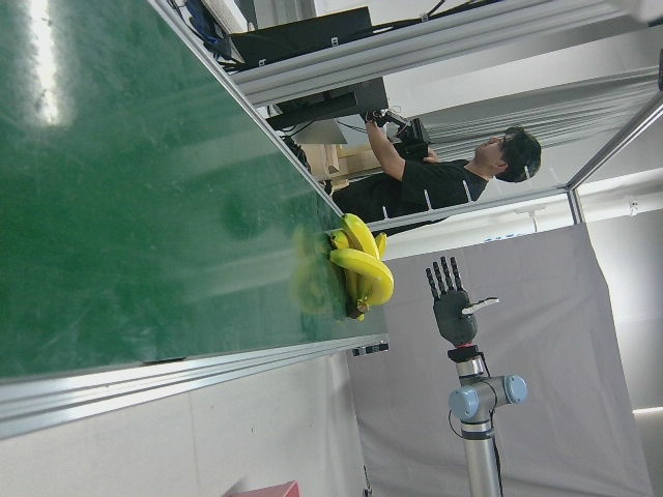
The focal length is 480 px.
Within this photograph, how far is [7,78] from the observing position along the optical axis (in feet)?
0.633

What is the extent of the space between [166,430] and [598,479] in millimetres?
1427

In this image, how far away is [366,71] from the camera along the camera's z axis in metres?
0.700

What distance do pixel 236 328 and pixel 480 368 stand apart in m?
1.053

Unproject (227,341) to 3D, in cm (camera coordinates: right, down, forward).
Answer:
(-7.8, 6.8, 35.0)

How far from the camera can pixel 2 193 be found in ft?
0.587

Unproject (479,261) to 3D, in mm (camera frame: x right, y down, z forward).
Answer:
(508, 45, 1666)

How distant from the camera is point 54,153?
210 mm

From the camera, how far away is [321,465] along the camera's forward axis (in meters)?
1.216

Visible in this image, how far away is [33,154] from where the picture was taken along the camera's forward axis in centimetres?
19.7

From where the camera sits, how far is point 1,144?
0.183 metres

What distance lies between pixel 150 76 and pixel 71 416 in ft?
0.709

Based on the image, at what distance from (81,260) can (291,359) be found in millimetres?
318

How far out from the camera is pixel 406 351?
1666 mm

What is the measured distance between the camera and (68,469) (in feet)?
1.473

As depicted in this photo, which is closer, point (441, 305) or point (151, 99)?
point (151, 99)

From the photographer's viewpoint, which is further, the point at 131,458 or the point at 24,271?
the point at 131,458

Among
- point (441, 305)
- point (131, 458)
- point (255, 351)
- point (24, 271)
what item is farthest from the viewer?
point (441, 305)

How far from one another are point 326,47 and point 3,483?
634 mm

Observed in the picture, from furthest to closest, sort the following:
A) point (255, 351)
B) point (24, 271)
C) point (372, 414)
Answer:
point (372, 414), point (255, 351), point (24, 271)

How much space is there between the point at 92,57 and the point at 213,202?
0.140 meters

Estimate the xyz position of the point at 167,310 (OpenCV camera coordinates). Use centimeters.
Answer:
(-9.6, 3.6, 27.5)

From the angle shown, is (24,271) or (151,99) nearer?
(24,271)
